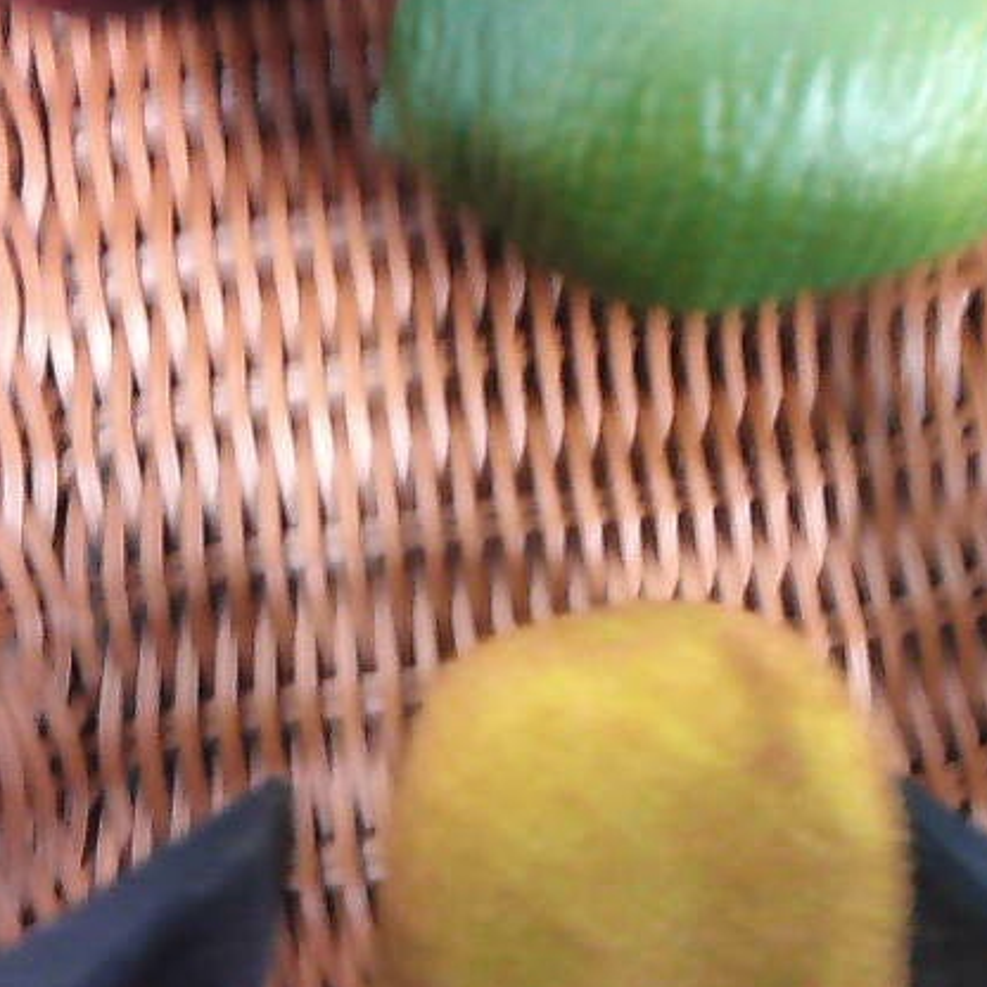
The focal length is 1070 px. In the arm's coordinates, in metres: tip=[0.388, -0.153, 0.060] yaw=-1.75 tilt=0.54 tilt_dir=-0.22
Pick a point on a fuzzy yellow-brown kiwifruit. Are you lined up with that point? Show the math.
Fuzzy yellow-brown kiwifruit: pixel (639, 852)
Where the gripper would land: (591, 803)
Error right in the picture ~ 0.004 m
Error up in the picture ~ -0.003 m
Picture right, in the arm's axes = (cos(yaw), sin(yaw)) = (cos(-1.75), sin(-1.75)) = (-0.178, -0.984)
Picture up, in the arm's axes = (-sin(yaw), cos(yaw)) = (0.984, -0.178)
Move = error right * picture right + error up * picture up = 0.004 * (-0.178, -0.984) + (-0.003) * (0.984, -0.178) = (-0.004, -0.003) m
Target = tip + move = (0.388, -0.153) + (-0.004, -0.003) = (0.384, -0.156) m
Length of the move = sqrt((-0.004)**2 + (-0.003)**2) = 0.005 m
Lined up (within 0.02 m)? 0.005 < 0.02, so yes
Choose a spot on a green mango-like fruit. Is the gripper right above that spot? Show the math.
Green mango-like fruit: pixel (755, 119)
Where the gripper would land: (591, 803)
Error right in the picture ~ 0.016 m
Error up in the picture ~ 0.067 m
Picture right, in the arm's axes = (cos(yaw), sin(yaw)) = (cos(-1.75), sin(-1.75)) = (-0.178, -0.984)
Picture up, in the arm's axes = (-sin(yaw), cos(yaw)) = (0.984, -0.178)
Move = error right * picture right + error up * picture up = 0.016 * (-0.178, -0.984) + 0.067 * (0.984, -0.178) = (0.063, -0.028) m
Target = tip + move = (0.388, -0.153) + (0.063, -0.028) = (0.451, -0.181) m
Length of the move = sqrt(0.063**2 + (-0.028)**2) = 0.069 m
Lined up (within 0.02 m)? 0.069 >= 0.02, so no
